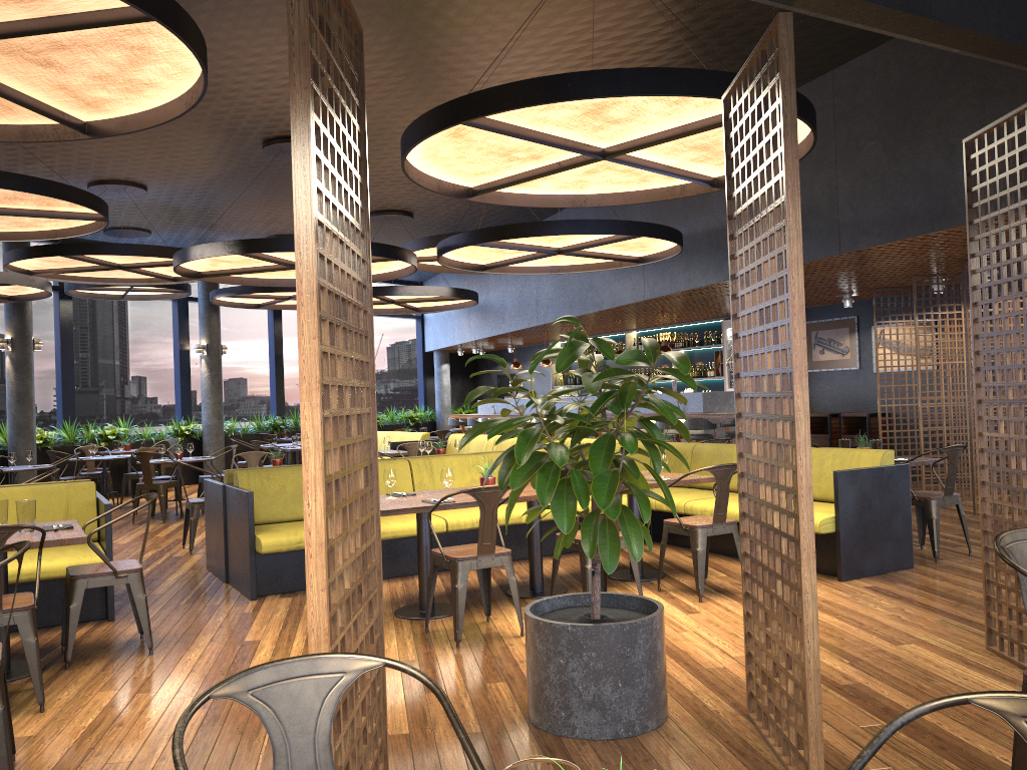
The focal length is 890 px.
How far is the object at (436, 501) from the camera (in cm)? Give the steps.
Opposite edges: (423, 502), (454, 500)
Actual size ≈ 20.3 cm
Size in pixels = √((454 − 423)² + (502 − 500)²) = 31 px
Depth = focal length × actual size ÷ size in pixels = 890 × 20.3 ÷ 31 = 582.8 cm
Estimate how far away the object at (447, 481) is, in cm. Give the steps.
Opposite edges: (450, 468), (449, 498)
Actual size ≈ 20.2 cm
Size in pixels = √((450 − 449)² + (498 − 468)²) = 30 px
Depth = focal length × actual size ÷ size in pixels = 890 × 20.2 ÷ 30 = 599.3 cm
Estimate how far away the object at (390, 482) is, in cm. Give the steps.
Opposite edges: (391, 468), (391, 495)
Actual size ≈ 18.6 cm
Size in pixels = 495 − 468 = 27 px
Depth = focal length × actual size ÷ size in pixels = 890 × 18.6 ÷ 27 = 613.1 cm
